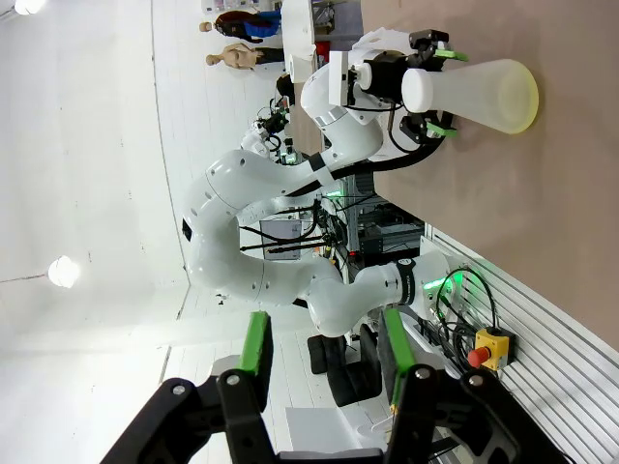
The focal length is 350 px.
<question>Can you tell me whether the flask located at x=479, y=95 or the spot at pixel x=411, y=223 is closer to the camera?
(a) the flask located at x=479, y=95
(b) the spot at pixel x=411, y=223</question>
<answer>(a)</answer>
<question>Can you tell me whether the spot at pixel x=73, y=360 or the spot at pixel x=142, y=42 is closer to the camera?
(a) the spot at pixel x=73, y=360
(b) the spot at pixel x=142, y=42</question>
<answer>(a)</answer>
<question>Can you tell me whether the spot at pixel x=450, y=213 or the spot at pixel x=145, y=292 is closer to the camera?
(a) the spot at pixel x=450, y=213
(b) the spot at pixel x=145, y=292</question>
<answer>(a)</answer>
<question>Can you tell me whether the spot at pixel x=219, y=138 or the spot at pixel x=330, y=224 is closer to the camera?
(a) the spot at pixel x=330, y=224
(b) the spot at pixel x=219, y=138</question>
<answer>(a)</answer>
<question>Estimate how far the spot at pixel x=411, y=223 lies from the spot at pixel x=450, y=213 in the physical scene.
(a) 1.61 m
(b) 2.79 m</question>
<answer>(a)</answer>
